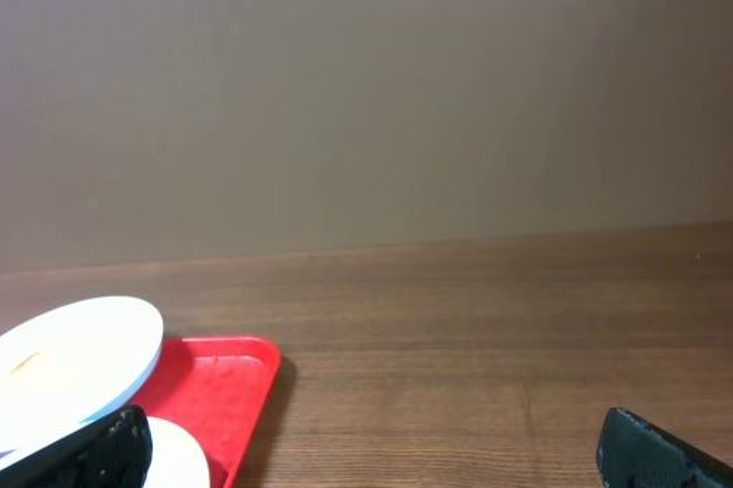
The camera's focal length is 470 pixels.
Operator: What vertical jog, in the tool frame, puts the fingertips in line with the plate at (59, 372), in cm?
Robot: 20.2 cm down
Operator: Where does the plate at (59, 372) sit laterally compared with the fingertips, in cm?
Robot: 29.2 cm left
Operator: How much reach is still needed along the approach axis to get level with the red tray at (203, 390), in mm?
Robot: 236 mm
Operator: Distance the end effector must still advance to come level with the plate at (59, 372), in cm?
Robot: 27.0 cm
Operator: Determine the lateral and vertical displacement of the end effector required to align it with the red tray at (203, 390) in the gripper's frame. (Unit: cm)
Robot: 14.5 cm left; 19.3 cm down
